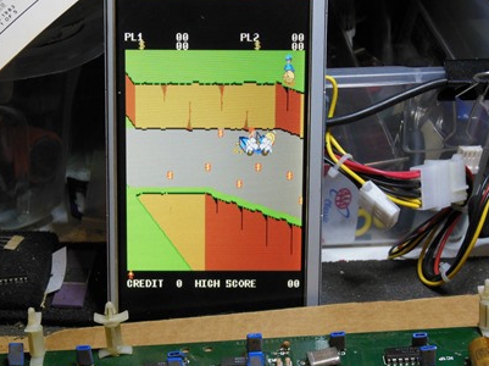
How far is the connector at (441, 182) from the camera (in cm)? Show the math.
Edge pixels: (430, 159), (439, 210)
True size ≈ 2.6 cm
Size in the image = √((439 − 430)² + (210 − 159)²) = 52 px
Focal length ≈ 1040 px
Depth = focal length × true size / size in the image = 1040 × 2.6 / 52 = 52.0 cm
